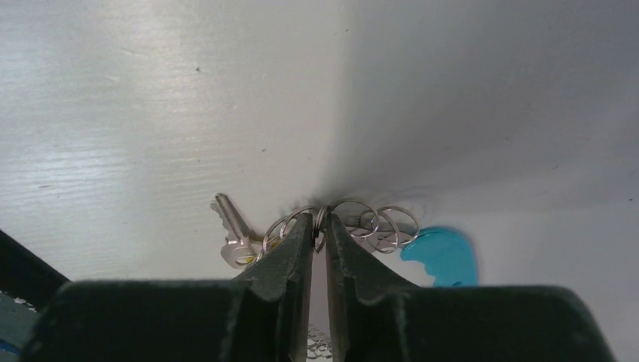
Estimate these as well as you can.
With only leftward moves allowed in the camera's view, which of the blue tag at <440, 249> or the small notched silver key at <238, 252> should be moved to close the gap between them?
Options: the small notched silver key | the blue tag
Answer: the blue tag
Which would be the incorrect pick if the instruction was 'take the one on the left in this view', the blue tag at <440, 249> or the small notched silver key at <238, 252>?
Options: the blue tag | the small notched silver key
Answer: the blue tag
